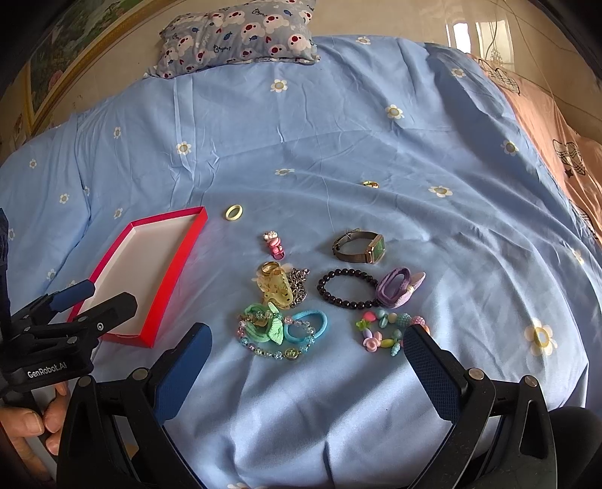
the spot at pixel (153, 344) vs the spot at pixel (279, 455) nearer:
The spot at pixel (279, 455)
the spot at pixel (151, 357) vs the spot at pixel (230, 204) nearer:
The spot at pixel (151, 357)
the spot at pixel (295, 70) vs the spot at pixel (389, 379) nearer:
The spot at pixel (389, 379)
distance between the spot at pixel (124, 325) and the spot at pixel (151, 357):
9.2 cm
